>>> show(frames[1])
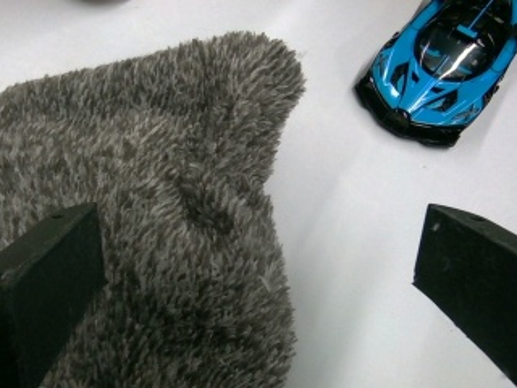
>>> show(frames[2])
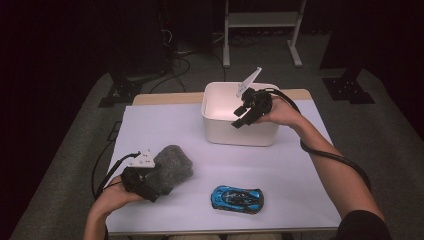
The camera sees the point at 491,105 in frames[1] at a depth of 23.4 centimeters.
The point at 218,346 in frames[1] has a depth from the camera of 9.9 centimeters.
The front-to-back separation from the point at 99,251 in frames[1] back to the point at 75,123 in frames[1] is 4.5 centimeters.
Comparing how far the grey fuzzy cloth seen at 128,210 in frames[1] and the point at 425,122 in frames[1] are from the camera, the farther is the point at 425,122 in frames[1].
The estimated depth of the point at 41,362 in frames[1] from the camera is 6.0 centimeters.
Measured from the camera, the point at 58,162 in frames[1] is 11.9 centimeters away.
